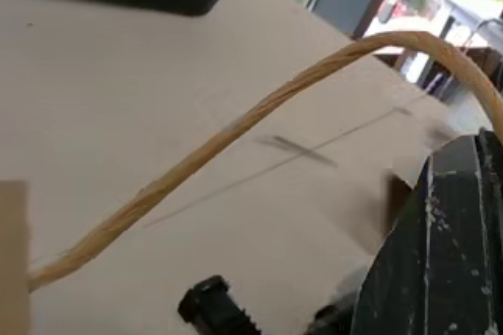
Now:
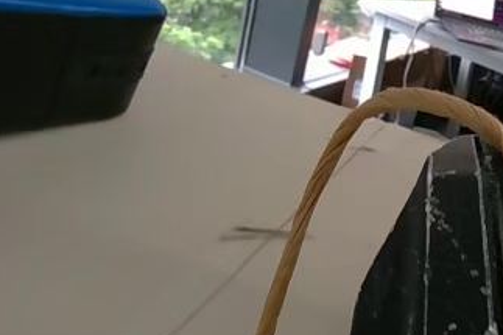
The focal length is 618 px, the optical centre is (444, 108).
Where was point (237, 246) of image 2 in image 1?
[270, 152]
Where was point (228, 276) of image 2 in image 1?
[258, 172]
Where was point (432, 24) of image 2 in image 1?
[495, 24]
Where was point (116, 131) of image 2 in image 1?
[195, 28]
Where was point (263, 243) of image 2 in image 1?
[294, 157]
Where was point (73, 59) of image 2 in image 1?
out of view
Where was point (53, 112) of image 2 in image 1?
out of view
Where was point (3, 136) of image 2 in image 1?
[104, 3]
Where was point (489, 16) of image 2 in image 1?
out of view
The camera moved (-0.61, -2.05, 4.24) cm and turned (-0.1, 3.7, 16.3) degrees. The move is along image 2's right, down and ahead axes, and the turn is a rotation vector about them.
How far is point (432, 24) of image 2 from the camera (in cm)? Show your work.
In image 1: (495, 24)
Lens distortion: small
With the camera's turn undone = (495, 24) rotated by (0.1, -3.7, -16.3) degrees = (430, 18)
Disparity in y = 18 − 24 = -6 px, too small to triangulate
Estimated depth ≈ 157.8 cm
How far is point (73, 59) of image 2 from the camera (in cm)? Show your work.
In image 1: out of view, so can't triangulate
Estimated depth ≈ 42.6 cm
